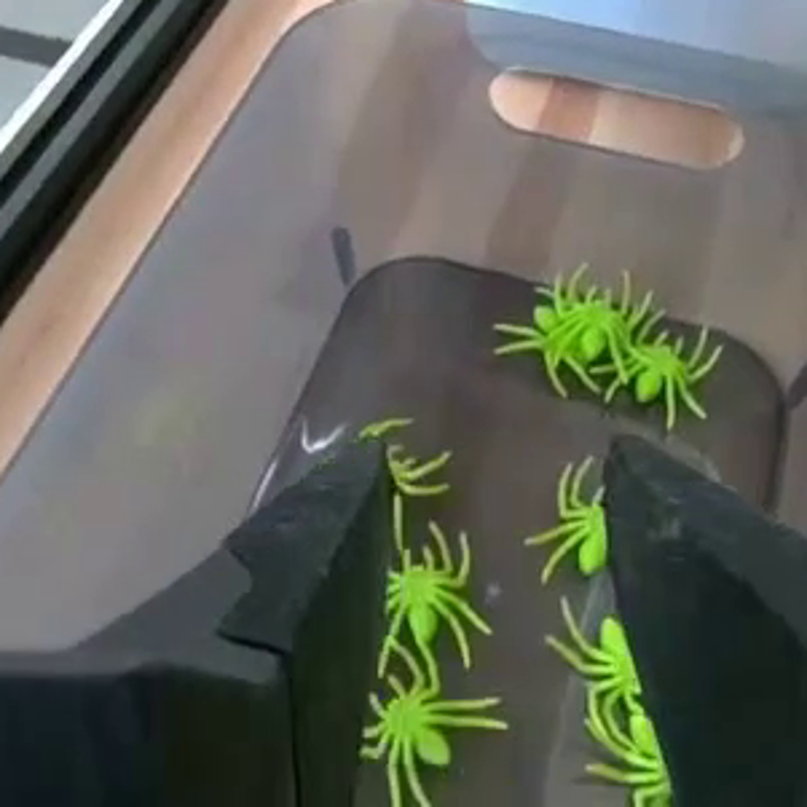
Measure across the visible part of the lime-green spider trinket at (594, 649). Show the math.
Actual size ~ 2.6 cm
Opposite edges: (562, 601), (634, 707)
Size in the image = sqrt((634 - 562)**2 + (707 - 601)**2) = 128 px
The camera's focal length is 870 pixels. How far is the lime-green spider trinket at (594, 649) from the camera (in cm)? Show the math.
Distance = focal length * actual size / size in the image = 870 * 2.6 / 128 = 17.7 cm
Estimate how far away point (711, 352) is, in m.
0.229
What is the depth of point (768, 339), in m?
0.232
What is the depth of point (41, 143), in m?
0.264
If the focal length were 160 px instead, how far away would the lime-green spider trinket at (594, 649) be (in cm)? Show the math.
Distance = focal length * actual size / size in the image = 160 * 2.6 / 128 = 3.2 cm
